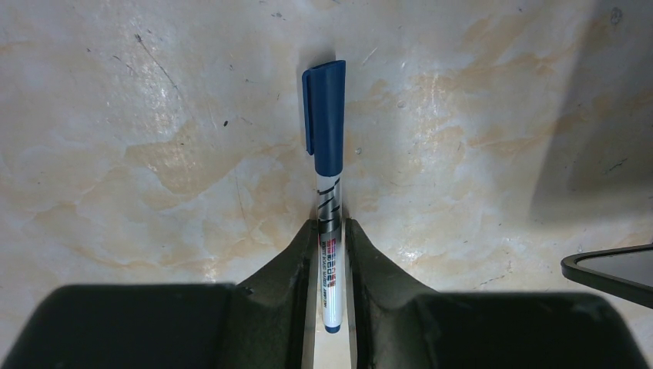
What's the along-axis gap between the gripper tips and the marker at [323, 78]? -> 0.7 inches
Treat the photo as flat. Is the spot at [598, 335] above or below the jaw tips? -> below
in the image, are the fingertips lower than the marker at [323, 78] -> yes
